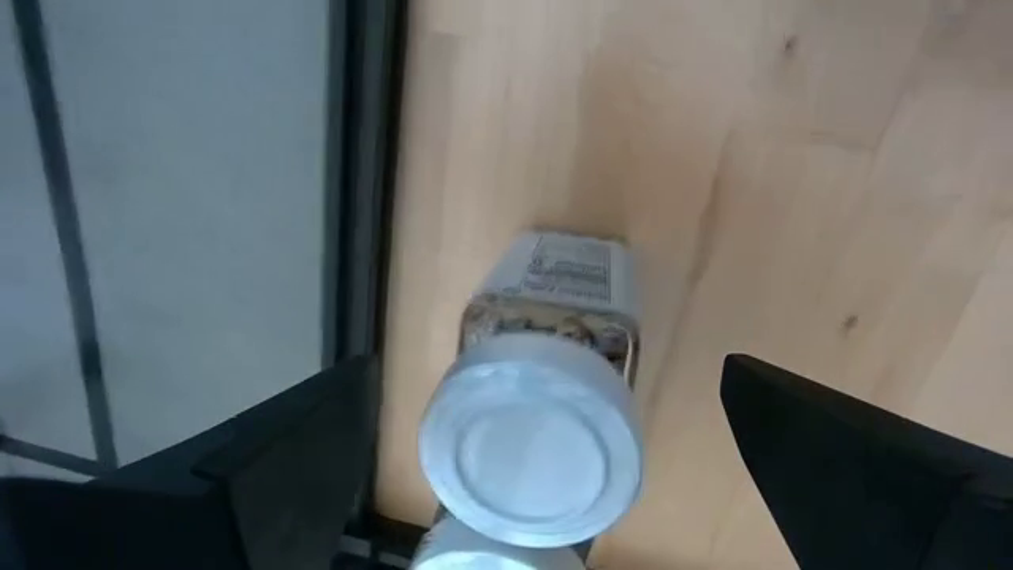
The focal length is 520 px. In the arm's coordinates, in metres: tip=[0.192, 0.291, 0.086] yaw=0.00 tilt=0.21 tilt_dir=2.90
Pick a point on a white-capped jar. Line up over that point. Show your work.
White-capped jar: pixel (529, 434)
Where the gripper would land: (558, 379)
Offset right in the image ≈ -0.003 m
Offset up in the image ≈ -0.003 m
Image right, in the arm's axes = (cos(yaw), sin(yaw)) = (cos(0.00), sin(0.00)) = (1.000, 0.000)
Image up, in the arm's axes = (-sin(yaw), cos(yaw)) = (0.000, 1.000)
Move = offset right × image right + offset up × image up = -0.003 × (1.000, 0.000) + (-0.003) × (0.000, 1.000) = (-0.003, -0.003) m
Target = tip + move = (0.192, 0.291) + (-0.003, -0.003) = (0.189, 0.288) m
Length of the move = √((-0.003)² + (-0.003)²) = 0.004 m
Lined up to begin with (within 0.02 m)? 0.004 < 0.02, so yes
